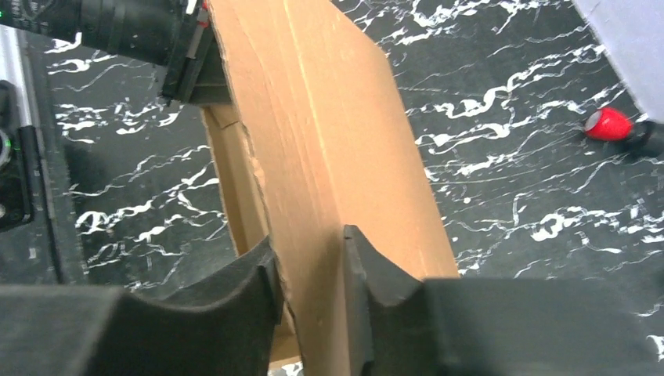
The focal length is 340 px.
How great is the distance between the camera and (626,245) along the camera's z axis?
38.5 cm

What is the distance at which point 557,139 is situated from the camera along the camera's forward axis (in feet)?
1.365

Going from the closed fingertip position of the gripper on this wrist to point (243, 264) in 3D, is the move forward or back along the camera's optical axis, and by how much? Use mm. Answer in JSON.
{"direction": "back", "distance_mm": 53}

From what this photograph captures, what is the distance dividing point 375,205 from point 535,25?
0.437 m

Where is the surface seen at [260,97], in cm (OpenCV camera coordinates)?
(-2.4, -3.1, 11.3)

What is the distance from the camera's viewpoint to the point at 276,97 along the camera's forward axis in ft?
0.401

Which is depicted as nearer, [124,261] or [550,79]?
[124,261]

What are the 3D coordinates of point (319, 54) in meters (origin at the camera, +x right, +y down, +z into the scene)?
(-0.007, -0.071, 0.175)

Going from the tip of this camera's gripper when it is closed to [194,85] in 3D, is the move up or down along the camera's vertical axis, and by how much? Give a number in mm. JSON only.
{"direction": "up", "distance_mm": 111}

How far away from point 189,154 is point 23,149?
8.35 inches

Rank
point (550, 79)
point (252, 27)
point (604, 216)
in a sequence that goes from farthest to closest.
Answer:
1. point (550, 79)
2. point (604, 216)
3. point (252, 27)

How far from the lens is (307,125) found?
13.8cm

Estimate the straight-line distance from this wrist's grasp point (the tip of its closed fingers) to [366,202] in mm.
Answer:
36

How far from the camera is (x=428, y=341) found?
3.8cm

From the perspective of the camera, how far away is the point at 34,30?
21.8cm

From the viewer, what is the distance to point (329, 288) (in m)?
0.121

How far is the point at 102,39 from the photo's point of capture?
235 mm

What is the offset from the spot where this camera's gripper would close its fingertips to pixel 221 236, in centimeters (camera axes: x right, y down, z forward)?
(-12.1, 3.4, 24.4)

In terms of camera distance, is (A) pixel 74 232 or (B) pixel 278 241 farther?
(A) pixel 74 232

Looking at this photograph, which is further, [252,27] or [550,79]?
[550,79]

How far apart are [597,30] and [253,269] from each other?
22.40 inches

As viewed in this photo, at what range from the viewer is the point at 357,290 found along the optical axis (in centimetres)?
8.6

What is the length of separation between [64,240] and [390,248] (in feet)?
1.348

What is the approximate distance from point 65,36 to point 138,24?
4.6 cm

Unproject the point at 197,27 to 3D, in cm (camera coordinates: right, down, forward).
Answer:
(-9.9, -12.0, 24.8)

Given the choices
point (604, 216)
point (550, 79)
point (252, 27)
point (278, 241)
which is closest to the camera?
point (278, 241)

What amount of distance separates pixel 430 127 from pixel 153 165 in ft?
1.128
